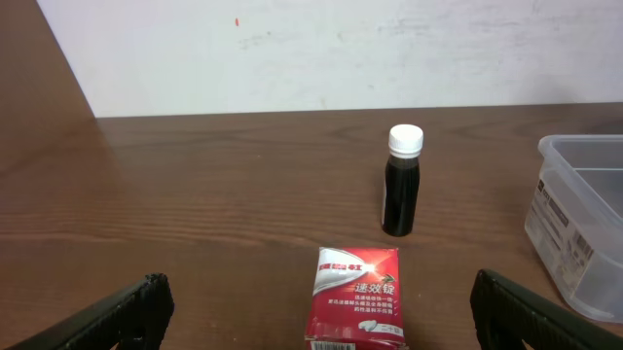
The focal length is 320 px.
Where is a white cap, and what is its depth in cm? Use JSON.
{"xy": [405, 134], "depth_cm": 27.4}
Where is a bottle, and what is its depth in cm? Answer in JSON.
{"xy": [401, 169], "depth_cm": 28.9}
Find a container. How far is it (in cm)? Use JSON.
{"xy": [574, 223], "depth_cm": 22.8}
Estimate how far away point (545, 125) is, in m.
0.497
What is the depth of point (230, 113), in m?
0.616
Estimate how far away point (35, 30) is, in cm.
53.0
